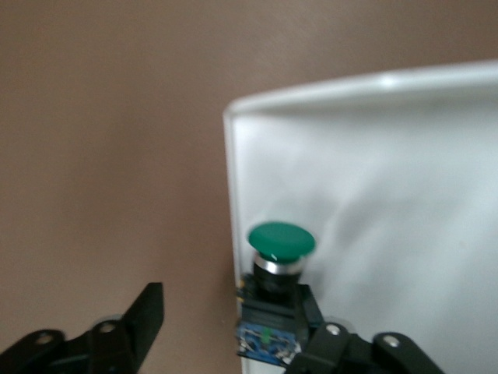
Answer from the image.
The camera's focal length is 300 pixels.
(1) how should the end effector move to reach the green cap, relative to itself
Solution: right 2.8 cm, then up 2.9 cm, then forward 0.9 cm
